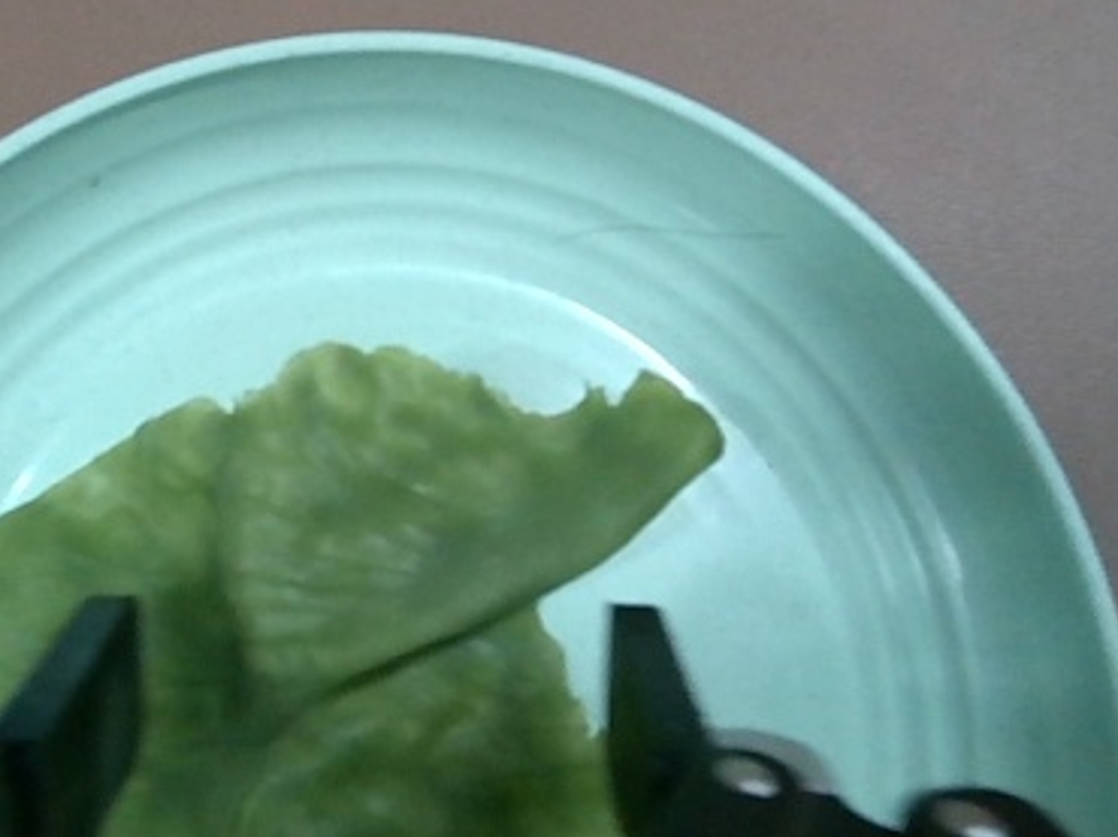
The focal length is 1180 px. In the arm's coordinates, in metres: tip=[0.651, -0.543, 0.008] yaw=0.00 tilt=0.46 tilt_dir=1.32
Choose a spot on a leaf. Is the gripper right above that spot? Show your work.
Leaf: pixel (379, 539)
Where the gripper would land: (370, 688)
Error right in the image ~ 0.001 m
Error up in the image ~ 0.020 m
Image right, in the arm's axes = (cos(yaw), sin(yaw)) = (cos(0.00), sin(0.00)) = (1.000, 0.000)
Image up, in the arm's axes = (-sin(yaw), cos(yaw)) = (0.000, 1.000)
Move = error right * image right + error up * image up = 0.001 * (1.000, 0.000) + 0.020 * (0.000, 1.000) = (0.001, 0.020) m
Target = tip + move = (0.651, -0.543) + (0.001, 0.020) = (0.652, -0.523) m
Distance to move = sqrt(0.001**2 + 0.020**2) = 0.02002 m
Lined up (within 0.02 m)? 0.02002 >= 0.02, so no
